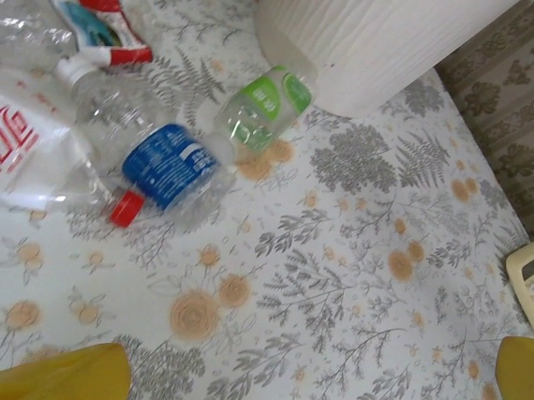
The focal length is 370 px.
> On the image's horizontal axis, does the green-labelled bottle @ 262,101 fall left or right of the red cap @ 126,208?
right
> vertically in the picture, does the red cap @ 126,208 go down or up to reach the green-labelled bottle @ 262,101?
up
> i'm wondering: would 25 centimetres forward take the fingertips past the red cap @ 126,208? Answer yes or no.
yes
